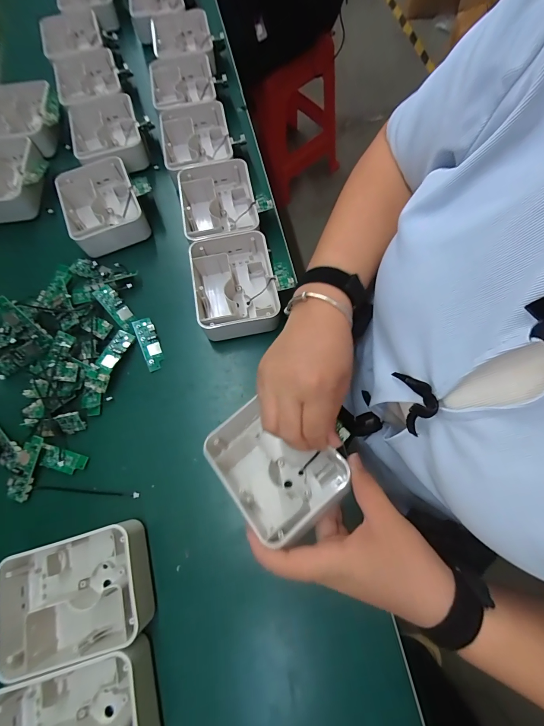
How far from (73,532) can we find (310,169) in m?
1.438

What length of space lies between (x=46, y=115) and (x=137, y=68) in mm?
257

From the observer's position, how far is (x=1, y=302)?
36.9 cm

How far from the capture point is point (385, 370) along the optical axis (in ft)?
0.894

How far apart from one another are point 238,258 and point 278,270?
7.0 cm

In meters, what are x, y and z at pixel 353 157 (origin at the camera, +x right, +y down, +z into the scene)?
(0.362, -0.913, 1.397)

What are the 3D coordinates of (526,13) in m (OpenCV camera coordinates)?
(0.138, -0.189, 0.170)

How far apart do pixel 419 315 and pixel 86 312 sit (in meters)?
0.398

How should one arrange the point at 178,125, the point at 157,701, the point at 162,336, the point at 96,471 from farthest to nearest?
the point at 178,125
the point at 162,336
the point at 96,471
the point at 157,701

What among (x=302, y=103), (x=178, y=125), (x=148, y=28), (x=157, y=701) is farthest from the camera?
(x=302, y=103)

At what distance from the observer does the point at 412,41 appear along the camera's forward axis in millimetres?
1504

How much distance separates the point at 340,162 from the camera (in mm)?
1372

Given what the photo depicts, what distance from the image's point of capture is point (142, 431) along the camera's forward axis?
0.367 meters

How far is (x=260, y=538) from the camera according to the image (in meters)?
0.264

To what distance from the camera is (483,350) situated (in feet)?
0.627

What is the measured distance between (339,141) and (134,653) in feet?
5.504

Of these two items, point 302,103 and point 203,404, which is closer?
point 203,404

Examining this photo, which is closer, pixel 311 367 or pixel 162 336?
pixel 311 367

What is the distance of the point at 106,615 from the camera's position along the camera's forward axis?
0.310 metres

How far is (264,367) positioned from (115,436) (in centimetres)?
21.3

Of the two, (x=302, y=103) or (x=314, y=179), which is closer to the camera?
(x=302, y=103)

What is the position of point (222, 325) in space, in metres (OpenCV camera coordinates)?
(-0.057, -0.044, 0.362)

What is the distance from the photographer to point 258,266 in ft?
1.350
